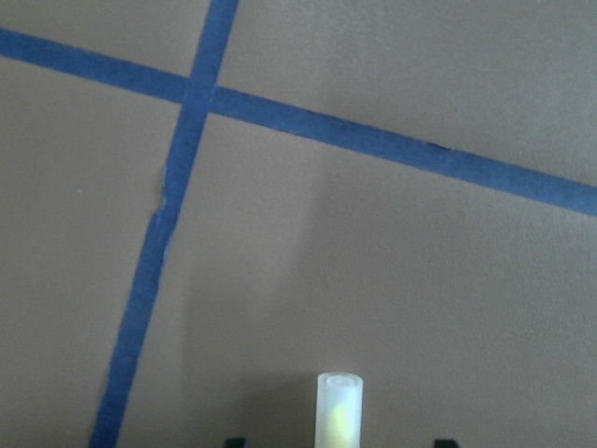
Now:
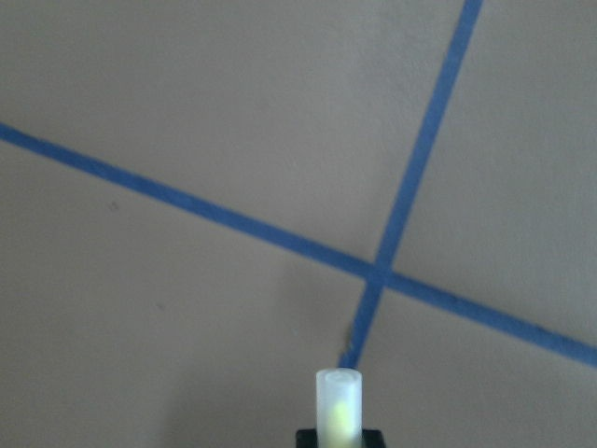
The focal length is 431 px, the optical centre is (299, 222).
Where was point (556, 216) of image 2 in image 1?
out of view
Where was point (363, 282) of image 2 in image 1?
[178, 108]
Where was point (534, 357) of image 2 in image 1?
[423, 190]
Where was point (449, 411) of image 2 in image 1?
[308, 276]
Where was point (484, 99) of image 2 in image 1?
out of view
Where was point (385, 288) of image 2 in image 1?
[209, 112]
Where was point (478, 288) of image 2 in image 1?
[343, 101]
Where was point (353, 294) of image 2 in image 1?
[163, 126]
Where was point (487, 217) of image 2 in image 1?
out of view
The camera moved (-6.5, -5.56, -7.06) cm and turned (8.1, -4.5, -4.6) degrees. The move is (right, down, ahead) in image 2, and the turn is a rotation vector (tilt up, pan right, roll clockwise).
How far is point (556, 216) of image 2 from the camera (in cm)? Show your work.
In image 1: out of view, so can't triangulate
Estimated depth ≈ 23.5 cm
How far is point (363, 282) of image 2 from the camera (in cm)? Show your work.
In image 1: (178, 108)
Lens distortion: small
Corrected for the turn = (178, 108) rotated by (-8.1, 4.5, 4.6) degrees = (223, 165)
Disparity in x = 223 − 363 = -140 px
Pixels from centre = 223 − 299 = -76 px
Depth = (focal length × move right − pixels from centre × move ahead) / disparity = (431 × (-6.5) − (-76) × (-7.06)) / (-140) = (-2801.5 − 536.56) / (-140) = -3338.06 / (-140) = 23.8 cm
